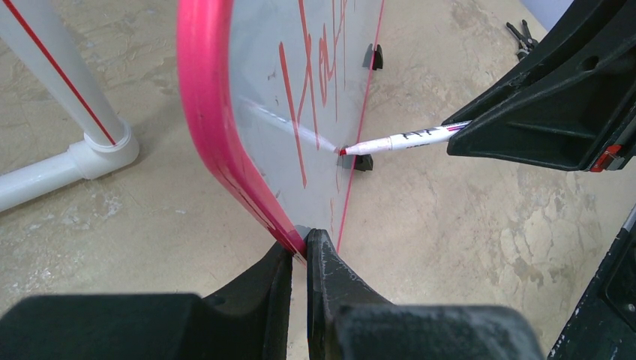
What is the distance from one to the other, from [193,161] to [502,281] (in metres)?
0.377

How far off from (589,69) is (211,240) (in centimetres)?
30.2

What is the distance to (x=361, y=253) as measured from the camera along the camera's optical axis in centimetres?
34.3

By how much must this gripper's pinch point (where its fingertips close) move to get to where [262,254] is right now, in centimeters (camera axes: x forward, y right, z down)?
(16.4, -5.0, 4.5)

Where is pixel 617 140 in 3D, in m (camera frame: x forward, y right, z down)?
(0.180, 0.166, -0.024)

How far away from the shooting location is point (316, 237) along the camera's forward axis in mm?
128

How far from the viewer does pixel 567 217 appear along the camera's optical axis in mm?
448

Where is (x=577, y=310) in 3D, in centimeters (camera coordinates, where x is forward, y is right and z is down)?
(40.1, 32.0, 16.0)

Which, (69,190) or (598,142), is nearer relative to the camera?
(598,142)

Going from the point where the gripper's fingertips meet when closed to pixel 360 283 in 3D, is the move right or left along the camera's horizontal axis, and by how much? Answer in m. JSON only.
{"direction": "right", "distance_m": 0.018}

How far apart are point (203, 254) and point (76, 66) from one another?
0.180 meters

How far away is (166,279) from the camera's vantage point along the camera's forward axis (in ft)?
0.923

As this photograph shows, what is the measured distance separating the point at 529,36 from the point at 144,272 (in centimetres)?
66.4

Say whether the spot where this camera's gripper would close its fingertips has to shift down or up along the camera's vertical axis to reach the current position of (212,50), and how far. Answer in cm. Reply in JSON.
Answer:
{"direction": "up", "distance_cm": 4.6}

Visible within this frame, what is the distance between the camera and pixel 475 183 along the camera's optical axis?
41.9 cm

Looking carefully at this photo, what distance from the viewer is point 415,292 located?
0.348 m

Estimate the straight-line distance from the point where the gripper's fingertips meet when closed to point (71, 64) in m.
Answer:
0.156

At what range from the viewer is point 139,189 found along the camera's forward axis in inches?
11.70

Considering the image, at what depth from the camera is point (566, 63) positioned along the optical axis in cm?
17.4

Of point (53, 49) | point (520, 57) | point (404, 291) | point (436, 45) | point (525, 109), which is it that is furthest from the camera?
point (520, 57)

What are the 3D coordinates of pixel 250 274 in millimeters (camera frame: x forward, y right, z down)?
(90, -20, 26)

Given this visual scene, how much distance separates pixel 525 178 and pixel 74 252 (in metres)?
0.529

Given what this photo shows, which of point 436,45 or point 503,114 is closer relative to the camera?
point 503,114

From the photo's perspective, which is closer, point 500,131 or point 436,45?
point 500,131

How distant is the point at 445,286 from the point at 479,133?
22.6cm

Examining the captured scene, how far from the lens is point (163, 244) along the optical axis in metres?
0.289

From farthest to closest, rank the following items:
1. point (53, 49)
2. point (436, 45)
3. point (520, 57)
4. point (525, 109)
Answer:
point (520, 57) → point (436, 45) → point (525, 109) → point (53, 49)
